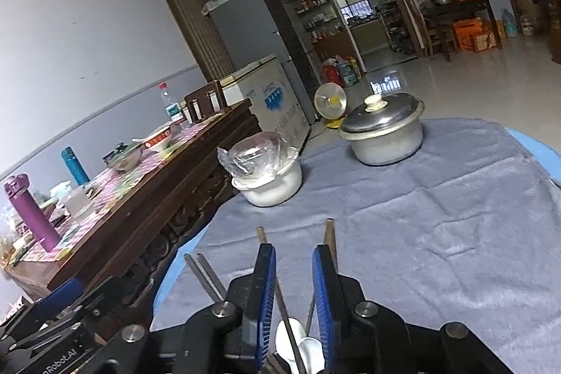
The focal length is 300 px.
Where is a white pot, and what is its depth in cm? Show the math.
Pixel: (267, 194)
Opposite edges: (243, 195), (302, 177)
Span in pixels = sqrt((302 - 243)**2 + (195 - 177)**2) = 62 px
Real span ~ 15.2 cm
Distance from the camera = focal length * real span / span in pixels = 300 * 15.2 / 62 = 73.5 cm
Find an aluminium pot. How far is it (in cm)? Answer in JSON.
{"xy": [382, 129], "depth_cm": 60.7}
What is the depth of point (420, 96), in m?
2.670
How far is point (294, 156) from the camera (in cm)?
72.1
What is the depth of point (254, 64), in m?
2.225
